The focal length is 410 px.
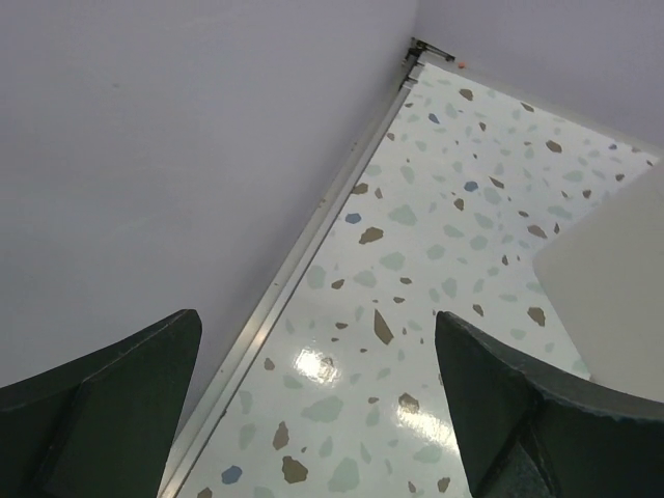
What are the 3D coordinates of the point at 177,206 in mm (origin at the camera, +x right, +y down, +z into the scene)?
(-85, -24, 214)

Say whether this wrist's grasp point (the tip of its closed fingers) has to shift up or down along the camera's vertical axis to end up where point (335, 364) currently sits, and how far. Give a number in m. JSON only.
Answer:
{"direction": "down", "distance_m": 0.072}

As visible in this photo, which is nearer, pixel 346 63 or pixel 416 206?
pixel 346 63

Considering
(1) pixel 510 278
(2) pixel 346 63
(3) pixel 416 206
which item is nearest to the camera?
(2) pixel 346 63

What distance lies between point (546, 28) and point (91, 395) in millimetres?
526

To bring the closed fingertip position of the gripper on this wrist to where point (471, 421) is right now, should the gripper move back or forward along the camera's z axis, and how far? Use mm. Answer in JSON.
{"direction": "back", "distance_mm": 39}

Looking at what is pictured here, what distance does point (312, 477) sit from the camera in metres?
0.31

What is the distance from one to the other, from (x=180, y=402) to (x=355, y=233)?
0.933 feet

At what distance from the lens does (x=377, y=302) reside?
37.2cm

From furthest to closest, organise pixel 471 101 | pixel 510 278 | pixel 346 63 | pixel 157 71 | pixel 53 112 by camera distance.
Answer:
pixel 471 101
pixel 510 278
pixel 346 63
pixel 157 71
pixel 53 112

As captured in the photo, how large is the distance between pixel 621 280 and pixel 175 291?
315 mm

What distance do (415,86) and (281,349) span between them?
1.106 ft

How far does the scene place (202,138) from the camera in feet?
0.68

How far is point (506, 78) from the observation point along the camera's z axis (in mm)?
503

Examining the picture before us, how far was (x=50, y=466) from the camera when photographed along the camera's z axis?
0.07 metres

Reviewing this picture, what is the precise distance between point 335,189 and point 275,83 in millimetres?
198

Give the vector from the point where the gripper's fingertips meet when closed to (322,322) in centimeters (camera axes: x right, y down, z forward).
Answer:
(-0.7, 3.8, 21.4)

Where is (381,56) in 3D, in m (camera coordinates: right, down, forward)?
(0.047, -0.214, 0.440)

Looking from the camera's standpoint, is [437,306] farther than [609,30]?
No

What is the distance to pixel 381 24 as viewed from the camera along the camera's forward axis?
15.41 inches

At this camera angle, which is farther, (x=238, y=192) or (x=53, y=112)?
(x=238, y=192)

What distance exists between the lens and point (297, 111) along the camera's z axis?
0.30 m

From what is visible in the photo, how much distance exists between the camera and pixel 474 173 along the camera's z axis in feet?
1.42

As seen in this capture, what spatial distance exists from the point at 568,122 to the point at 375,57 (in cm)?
24.1

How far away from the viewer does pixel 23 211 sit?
0.13 m

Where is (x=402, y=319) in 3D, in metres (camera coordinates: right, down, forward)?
(0.057, 0.060, 0.367)

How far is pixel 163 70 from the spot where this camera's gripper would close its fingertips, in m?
0.12
